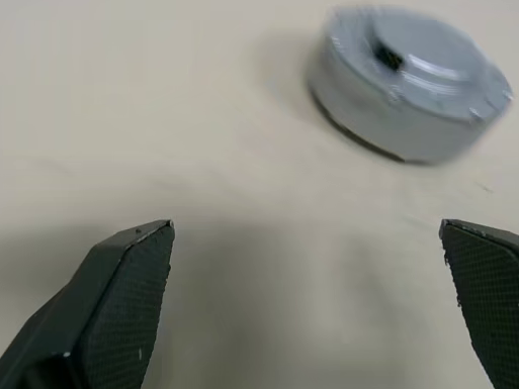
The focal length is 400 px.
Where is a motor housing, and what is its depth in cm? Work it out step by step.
Location: (376, 123)
Opposite edges: (320, 41), (490, 126)
Apparent span = √((490 − 320)² + (126 − 41)²) = 190 px
Physical span ≈ 7.7 cm
Depth = focal length × physical span / apparent span = 400 × 7.7 / 190 = 16.2 cm
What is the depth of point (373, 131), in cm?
16.1
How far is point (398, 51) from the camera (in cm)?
15.4
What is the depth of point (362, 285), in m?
0.123
